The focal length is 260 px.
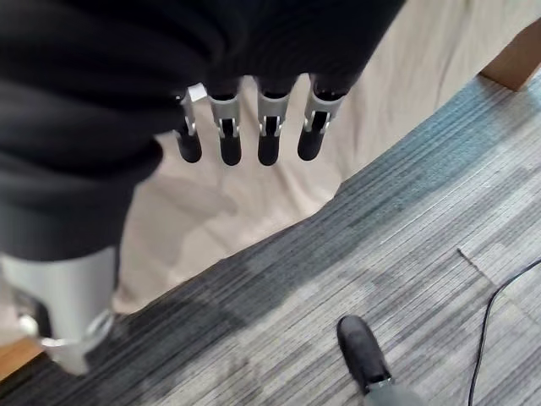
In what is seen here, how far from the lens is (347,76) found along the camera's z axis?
8.6 cm

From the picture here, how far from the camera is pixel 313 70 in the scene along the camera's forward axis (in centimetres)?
8.0

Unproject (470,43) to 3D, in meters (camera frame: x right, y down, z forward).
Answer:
(0.251, -0.213, 0.321)

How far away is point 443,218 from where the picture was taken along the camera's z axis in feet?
1.847

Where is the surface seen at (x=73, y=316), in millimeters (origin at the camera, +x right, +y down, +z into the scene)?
(-62, 32, 86)

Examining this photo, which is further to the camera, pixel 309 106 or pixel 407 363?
pixel 407 363

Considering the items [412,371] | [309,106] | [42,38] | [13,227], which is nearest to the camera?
[42,38]

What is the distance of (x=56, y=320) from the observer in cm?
8.5

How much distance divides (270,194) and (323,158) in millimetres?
76

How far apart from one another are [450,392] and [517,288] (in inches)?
9.25

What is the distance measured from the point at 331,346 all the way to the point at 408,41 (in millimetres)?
484

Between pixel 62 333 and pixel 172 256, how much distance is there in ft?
0.605

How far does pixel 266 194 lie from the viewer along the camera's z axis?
0.289m

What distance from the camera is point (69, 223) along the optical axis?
6.2cm

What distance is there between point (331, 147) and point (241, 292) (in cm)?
36.1

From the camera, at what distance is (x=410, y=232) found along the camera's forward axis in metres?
0.559

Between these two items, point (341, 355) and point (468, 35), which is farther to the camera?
point (341, 355)

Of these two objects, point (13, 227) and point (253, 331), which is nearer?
point (13, 227)

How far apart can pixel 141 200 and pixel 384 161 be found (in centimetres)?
56.7

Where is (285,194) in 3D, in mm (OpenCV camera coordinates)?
(23, -27, 296)

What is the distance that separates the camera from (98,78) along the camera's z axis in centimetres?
5.0

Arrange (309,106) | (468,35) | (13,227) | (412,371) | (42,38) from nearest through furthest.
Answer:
(42,38) → (13,227) → (309,106) → (468,35) → (412,371)

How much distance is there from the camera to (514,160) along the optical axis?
59.7 centimetres
